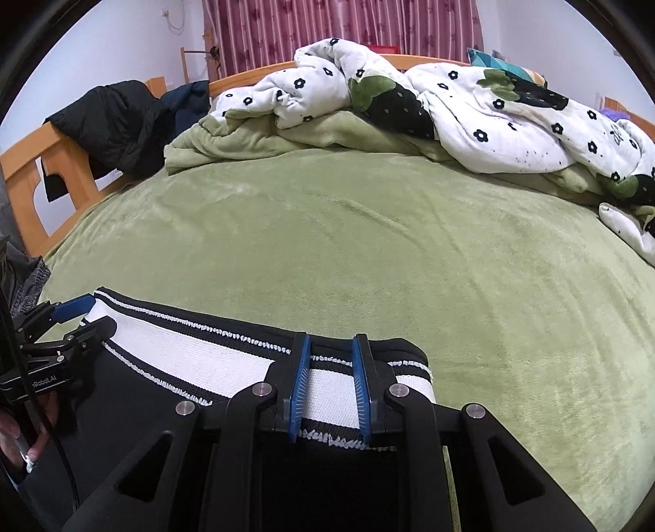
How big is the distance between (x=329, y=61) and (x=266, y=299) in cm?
53.9

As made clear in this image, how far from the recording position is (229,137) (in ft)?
1.62

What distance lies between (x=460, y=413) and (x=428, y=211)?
25.5cm

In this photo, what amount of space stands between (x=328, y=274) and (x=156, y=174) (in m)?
0.80

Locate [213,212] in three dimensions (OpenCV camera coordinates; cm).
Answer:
(-17.5, -9.8, 33.3)

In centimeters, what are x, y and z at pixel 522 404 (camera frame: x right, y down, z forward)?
(12.5, 8.3, 11.4)

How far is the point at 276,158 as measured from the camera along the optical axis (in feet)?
1.61

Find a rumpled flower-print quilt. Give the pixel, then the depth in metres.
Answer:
(471, 119), 0.333 metres

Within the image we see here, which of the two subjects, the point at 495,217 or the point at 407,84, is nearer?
the point at 495,217

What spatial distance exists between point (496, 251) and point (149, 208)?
594 mm

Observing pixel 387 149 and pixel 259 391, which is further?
pixel 387 149

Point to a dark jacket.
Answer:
(119, 123)

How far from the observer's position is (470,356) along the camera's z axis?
0.15 metres

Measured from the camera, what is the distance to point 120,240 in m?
0.33

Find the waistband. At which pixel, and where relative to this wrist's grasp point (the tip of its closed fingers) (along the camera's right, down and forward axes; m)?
(229, 360), offset (-0.054, 0.006, -0.013)

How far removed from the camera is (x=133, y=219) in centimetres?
38.5

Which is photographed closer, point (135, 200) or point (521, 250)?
point (521, 250)

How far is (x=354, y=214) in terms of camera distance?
11.16 inches

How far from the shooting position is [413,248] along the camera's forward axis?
0.23 meters

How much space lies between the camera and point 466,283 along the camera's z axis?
19.6cm
